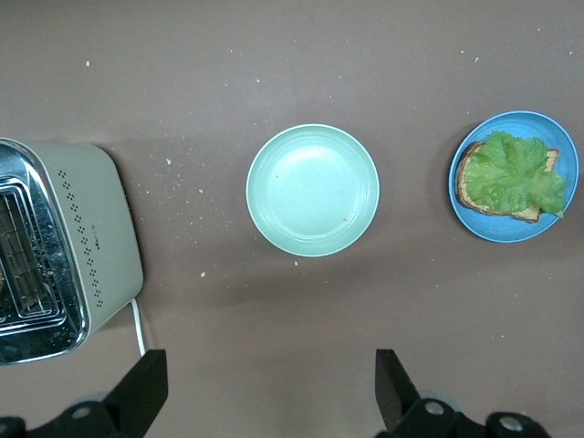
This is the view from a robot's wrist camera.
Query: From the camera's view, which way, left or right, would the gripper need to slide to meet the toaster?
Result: left
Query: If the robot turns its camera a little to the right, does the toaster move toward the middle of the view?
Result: no
